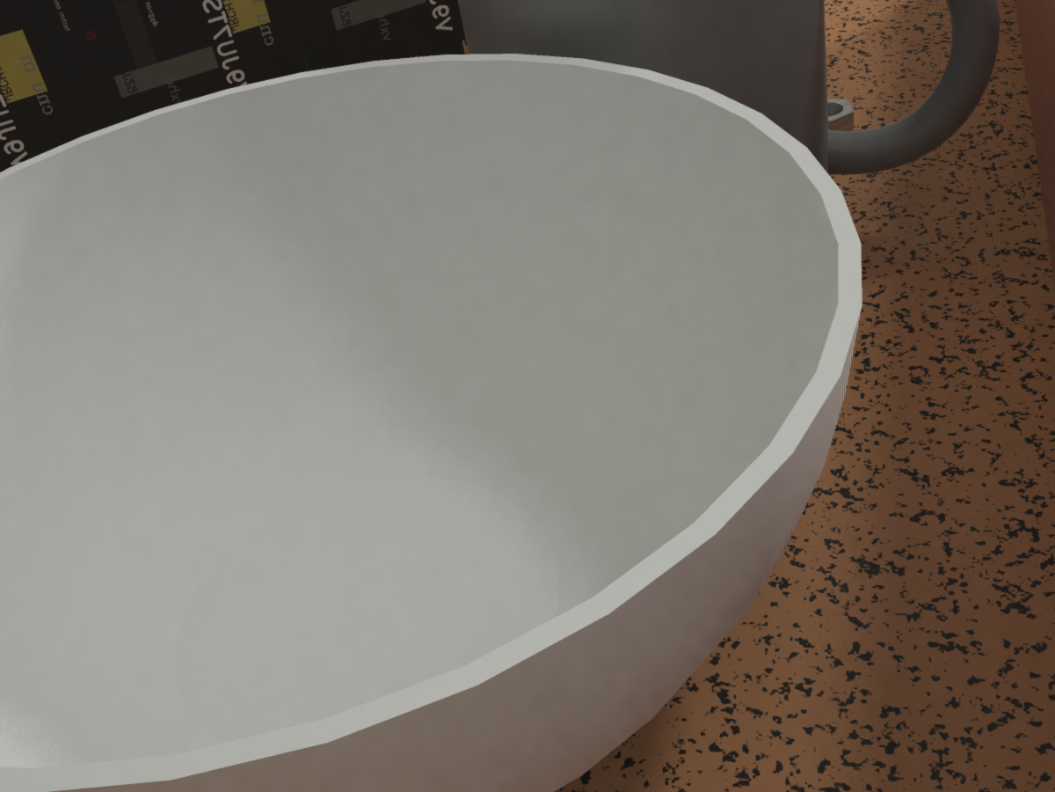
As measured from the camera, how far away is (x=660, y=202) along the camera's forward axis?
240mm

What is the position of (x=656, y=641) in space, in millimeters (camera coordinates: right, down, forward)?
(14, 27, 141)

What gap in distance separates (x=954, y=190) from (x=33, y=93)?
0.246 m

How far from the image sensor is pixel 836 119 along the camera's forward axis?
34.6 centimetres

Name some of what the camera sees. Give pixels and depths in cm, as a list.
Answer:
- bowl [401,422]: 26.9 cm

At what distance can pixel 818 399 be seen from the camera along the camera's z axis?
152 mm

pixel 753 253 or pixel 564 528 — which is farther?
pixel 564 528

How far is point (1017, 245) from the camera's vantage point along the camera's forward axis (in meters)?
0.296

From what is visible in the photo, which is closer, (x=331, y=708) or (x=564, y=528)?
(x=331, y=708)

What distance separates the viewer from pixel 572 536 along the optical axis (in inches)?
9.31

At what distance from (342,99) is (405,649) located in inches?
4.44

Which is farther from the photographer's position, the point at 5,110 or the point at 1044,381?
the point at 5,110

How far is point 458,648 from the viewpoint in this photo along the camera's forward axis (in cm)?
22.1

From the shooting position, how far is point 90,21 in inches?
13.90

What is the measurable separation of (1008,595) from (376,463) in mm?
122

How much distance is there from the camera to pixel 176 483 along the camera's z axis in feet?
0.850

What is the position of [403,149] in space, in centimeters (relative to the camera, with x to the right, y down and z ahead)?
(-2.5, -5.1, 26.7)

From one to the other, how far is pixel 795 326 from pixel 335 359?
109mm
